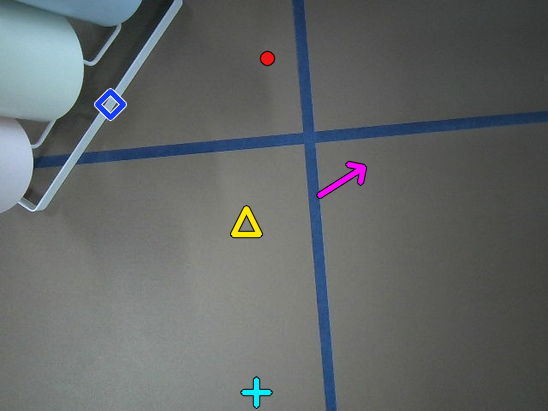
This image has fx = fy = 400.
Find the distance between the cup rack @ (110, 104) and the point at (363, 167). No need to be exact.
~23 cm
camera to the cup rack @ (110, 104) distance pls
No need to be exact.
~35 cm
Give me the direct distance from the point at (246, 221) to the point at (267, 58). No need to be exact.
~15 cm
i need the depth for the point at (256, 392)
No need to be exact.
~38 cm
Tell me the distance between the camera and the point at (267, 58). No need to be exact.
~35 cm
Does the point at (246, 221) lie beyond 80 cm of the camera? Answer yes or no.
no
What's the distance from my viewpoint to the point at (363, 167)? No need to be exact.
~36 cm
